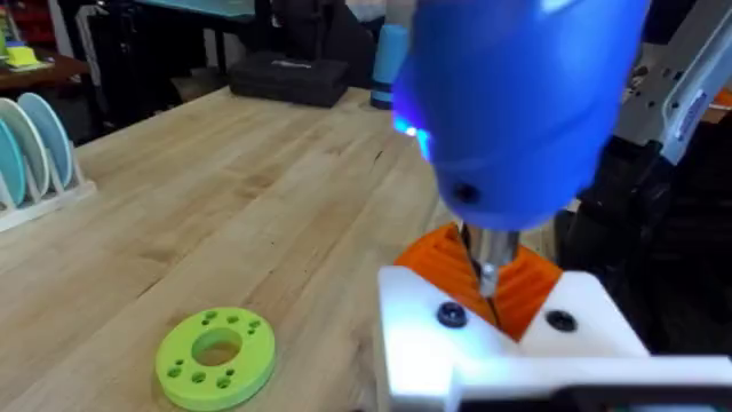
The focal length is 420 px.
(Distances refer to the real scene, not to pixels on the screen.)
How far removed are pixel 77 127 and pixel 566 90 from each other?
317.7 cm

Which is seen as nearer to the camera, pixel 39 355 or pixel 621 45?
pixel 621 45

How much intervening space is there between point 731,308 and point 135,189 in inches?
74.03

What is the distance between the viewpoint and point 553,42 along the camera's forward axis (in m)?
0.067

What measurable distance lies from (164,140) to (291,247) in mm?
360

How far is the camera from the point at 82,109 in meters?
2.872

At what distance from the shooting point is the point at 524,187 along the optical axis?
82 mm

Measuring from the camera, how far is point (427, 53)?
0.078m

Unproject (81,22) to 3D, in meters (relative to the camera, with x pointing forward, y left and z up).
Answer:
(2.296, 1.551, 1.036)

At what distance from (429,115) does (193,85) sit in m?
2.526

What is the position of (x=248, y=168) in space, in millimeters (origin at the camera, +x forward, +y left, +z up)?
(623, 171, 62)

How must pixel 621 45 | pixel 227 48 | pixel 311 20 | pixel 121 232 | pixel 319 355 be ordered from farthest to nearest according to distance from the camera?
pixel 227 48
pixel 311 20
pixel 121 232
pixel 319 355
pixel 621 45

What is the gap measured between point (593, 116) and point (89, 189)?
59.6 cm

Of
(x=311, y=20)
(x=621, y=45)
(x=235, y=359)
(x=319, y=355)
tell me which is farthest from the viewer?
(x=311, y=20)

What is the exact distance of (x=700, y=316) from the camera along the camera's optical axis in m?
1.489

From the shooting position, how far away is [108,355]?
0.337 metres

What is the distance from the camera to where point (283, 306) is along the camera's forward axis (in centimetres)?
39.7

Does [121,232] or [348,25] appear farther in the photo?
[348,25]

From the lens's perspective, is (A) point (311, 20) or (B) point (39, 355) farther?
(A) point (311, 20)

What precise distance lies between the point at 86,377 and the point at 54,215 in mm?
256

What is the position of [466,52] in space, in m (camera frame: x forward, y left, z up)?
(0.072, -0.018, 0.027)

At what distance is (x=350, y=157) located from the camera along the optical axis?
684mm

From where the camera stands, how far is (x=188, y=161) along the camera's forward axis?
2.052 ft
